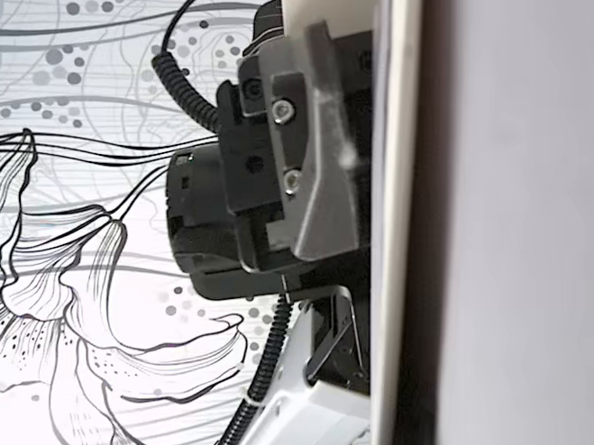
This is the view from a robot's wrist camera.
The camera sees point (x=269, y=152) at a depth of 22.0 cm.
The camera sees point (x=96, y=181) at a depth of 81.3 cm.
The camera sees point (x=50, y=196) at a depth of 82.0 cm.
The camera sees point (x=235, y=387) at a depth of 86.5 cm.
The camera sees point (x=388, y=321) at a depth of 8.6 cm.
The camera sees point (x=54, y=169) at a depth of 81.3 cm.
